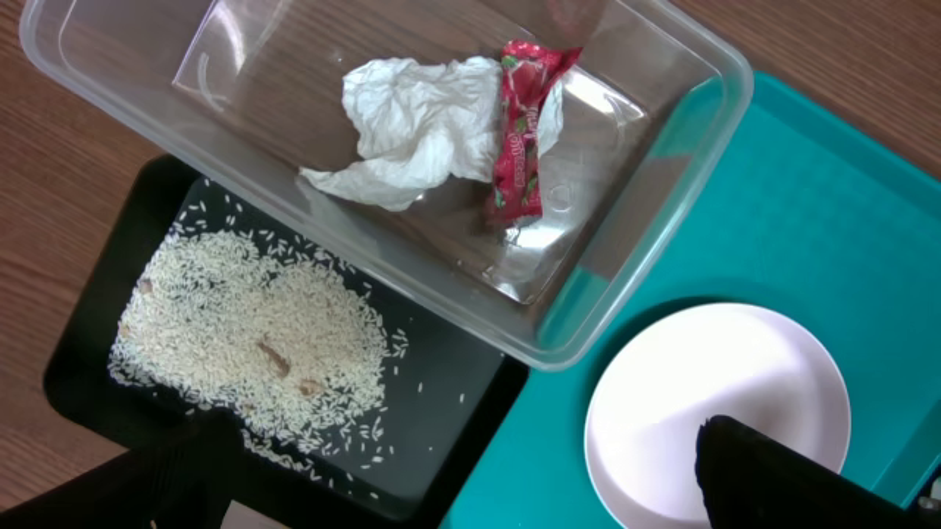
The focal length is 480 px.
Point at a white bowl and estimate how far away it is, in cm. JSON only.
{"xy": [727, 359], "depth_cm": 34.0}
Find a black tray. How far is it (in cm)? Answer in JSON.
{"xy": [452, 362], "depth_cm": 34.2}
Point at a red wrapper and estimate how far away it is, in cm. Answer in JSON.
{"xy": [537, 65], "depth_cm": 29.9}
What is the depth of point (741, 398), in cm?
34.7
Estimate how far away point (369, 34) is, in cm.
31.1
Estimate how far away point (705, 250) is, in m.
0.34
